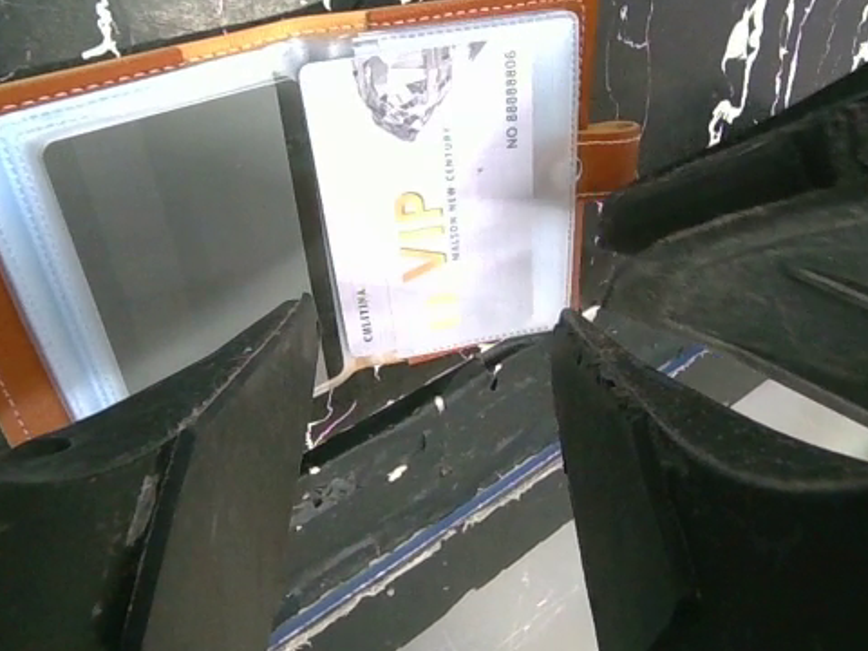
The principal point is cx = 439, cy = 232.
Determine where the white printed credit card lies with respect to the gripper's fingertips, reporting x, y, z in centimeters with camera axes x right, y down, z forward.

(0.2, -4.3, 1.4)

